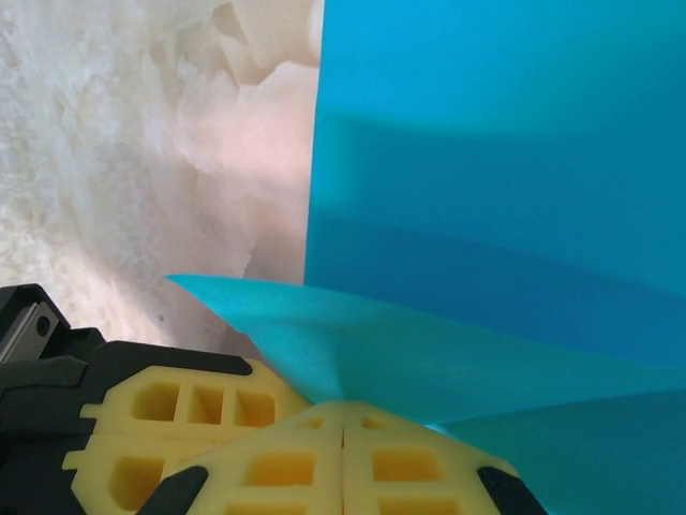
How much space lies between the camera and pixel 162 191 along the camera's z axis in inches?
5.83

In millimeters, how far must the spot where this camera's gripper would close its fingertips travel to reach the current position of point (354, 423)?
16

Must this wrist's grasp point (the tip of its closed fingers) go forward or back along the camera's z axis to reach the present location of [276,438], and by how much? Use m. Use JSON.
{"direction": "back", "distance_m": 0.021}

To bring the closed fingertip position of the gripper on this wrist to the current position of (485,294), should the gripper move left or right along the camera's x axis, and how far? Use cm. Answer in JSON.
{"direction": "right", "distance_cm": 2.5}

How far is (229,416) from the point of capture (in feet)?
0.33

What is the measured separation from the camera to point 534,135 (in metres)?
0.07

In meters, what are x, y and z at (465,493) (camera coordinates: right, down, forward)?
(0.017, 0.031, 0.057)

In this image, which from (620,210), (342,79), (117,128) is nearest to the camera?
(620,210)

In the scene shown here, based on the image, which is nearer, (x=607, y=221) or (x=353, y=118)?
(x=607, y=221)

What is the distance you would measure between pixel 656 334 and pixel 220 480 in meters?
0.07

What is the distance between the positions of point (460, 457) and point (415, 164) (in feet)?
0.17

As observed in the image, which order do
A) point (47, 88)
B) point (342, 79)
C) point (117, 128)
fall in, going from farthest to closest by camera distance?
point (47, 88) > point (117, 128) > point (342, 79)

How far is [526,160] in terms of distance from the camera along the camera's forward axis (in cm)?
6.8

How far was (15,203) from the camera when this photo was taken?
0.28 metres

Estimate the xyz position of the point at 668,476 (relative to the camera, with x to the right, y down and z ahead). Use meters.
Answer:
(0.048, 0.032, 0.062)

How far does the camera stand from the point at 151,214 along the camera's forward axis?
158 mm

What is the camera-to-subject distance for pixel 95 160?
17.9 centimetres

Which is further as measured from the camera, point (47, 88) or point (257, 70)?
point (47, 88)

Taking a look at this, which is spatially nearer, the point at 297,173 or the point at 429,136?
the point at 429,136

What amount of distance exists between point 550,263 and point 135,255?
0.530 feet

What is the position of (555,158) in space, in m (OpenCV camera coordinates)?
(0.033, -0.016, 0.065)

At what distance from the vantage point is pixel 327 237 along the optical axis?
0.330 feet

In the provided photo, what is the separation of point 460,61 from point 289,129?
0.04 meters

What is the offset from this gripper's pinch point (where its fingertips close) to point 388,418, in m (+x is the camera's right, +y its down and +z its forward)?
(0.008, -0.006, -0.013)

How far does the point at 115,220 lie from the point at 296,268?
0.11m

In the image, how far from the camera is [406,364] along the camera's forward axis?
0.08 metres

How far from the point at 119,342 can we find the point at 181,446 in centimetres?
3.4
